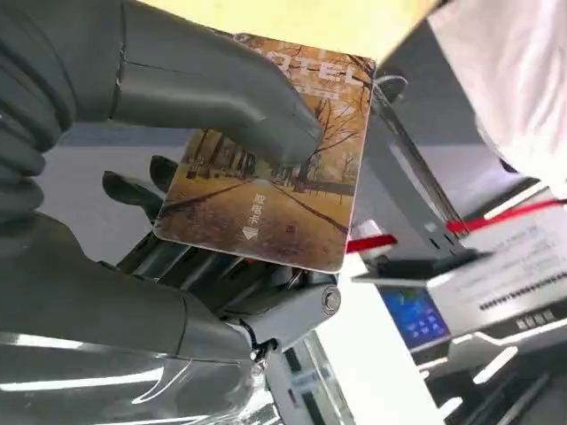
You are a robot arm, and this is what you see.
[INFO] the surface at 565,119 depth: 0.505 meters.
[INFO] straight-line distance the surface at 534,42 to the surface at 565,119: 0.117 meters.
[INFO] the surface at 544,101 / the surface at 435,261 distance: 0.863 meters.
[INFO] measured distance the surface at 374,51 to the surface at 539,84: 0.244 meters.
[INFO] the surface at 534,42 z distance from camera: 0.511 meters.
